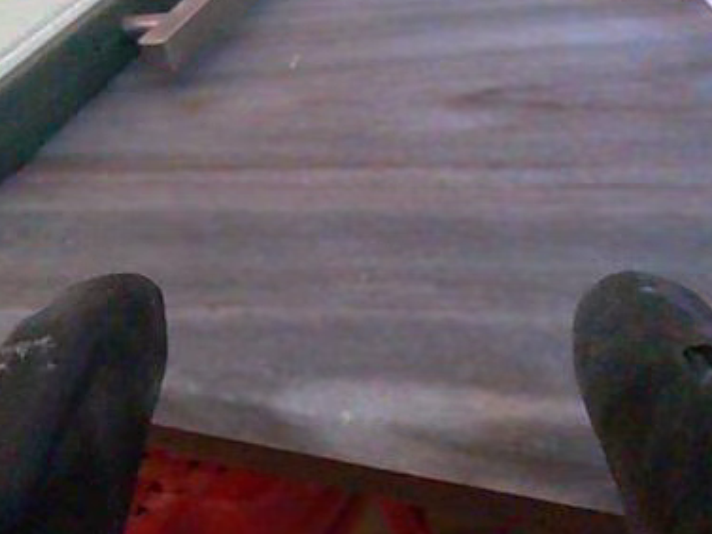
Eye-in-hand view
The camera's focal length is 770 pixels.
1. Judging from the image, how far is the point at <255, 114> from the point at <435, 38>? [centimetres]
Roughly 6.6 centimetres in a straight line.
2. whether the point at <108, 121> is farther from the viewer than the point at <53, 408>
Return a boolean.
true
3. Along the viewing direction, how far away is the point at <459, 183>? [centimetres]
The point at <459, 183> sits about 18.3 centimetres away.
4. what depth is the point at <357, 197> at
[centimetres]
That's 18.5 centimetres.
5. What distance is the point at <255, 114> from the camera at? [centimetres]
Close to 22.5 centimetres.
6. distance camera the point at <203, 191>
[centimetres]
Roughly 19.6 centimetres.
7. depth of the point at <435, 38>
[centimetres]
I'd say 24.9 centimetres.
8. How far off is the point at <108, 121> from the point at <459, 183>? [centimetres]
Roughly 11.6 centimetres in a straight line.
